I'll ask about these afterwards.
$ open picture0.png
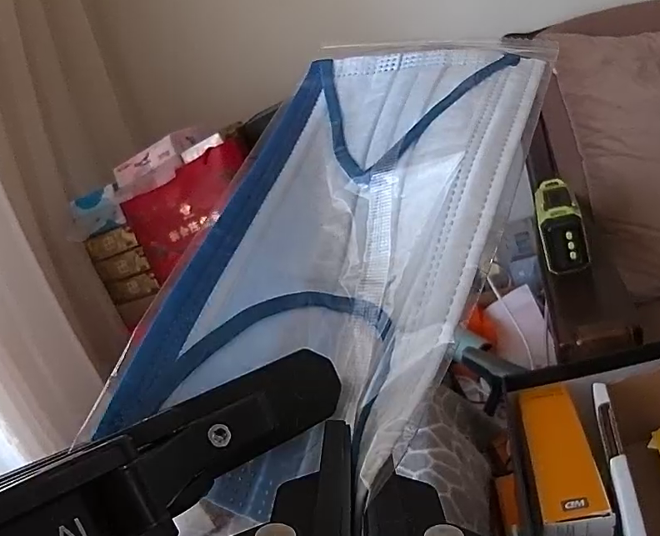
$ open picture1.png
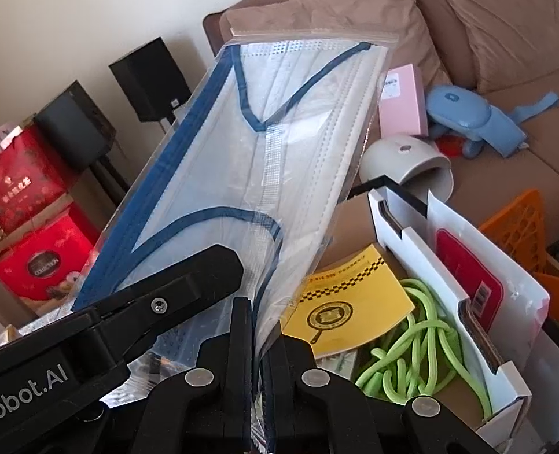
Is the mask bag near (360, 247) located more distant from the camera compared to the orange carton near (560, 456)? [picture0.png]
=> No
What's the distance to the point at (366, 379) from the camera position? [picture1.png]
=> Around 20.5 cm
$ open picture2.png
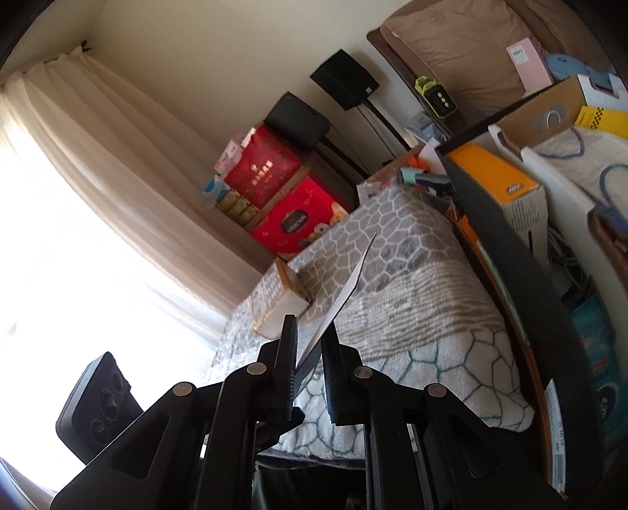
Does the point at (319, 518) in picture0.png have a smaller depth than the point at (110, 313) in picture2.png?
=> Yes
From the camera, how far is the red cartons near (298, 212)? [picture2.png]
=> Around 83.1 cm
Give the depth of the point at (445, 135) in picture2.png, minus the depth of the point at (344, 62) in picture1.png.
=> 28.3 cm
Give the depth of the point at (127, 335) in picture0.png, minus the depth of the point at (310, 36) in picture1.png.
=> 85.5 cm
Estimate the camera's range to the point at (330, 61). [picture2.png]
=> Around 67.0 cm
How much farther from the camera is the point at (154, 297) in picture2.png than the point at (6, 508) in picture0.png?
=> 61.6 cm
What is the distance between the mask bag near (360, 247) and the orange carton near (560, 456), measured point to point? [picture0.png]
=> Around 21.3 cm
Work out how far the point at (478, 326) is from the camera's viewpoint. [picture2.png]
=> Around 15.9 cm
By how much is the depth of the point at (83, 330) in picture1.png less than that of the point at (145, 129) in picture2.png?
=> 76.9 cm
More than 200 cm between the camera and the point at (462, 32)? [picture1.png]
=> No
